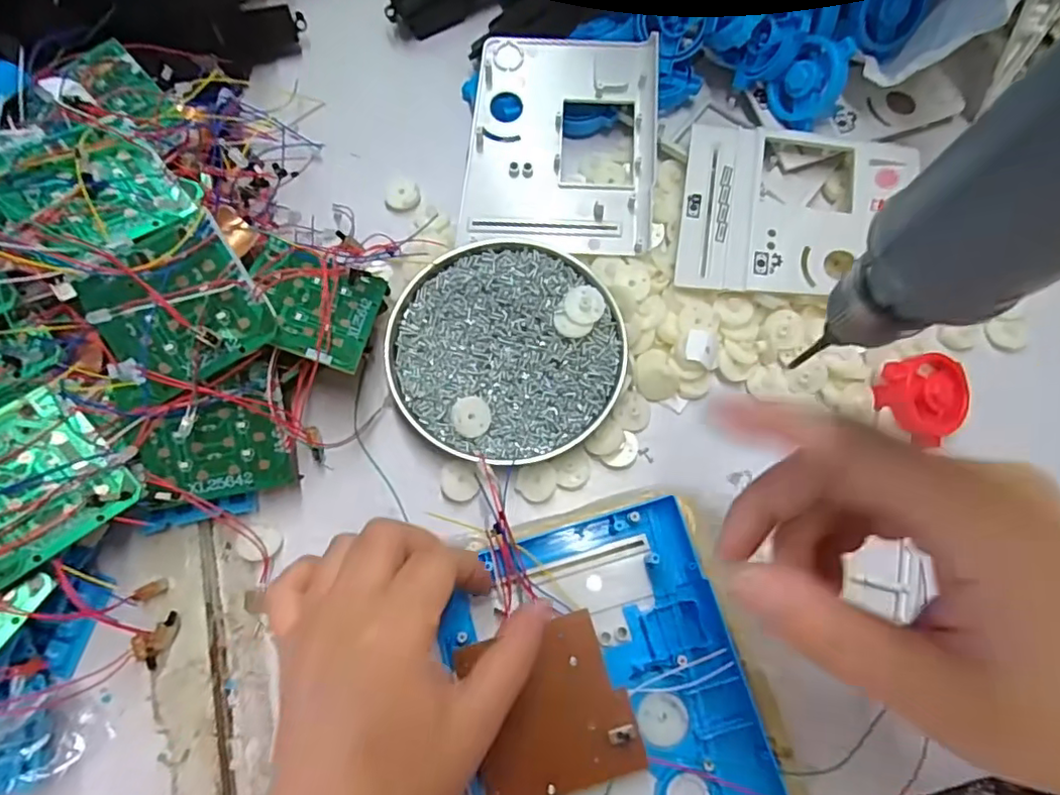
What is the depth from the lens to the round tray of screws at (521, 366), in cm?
35.8
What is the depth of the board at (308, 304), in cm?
32.2
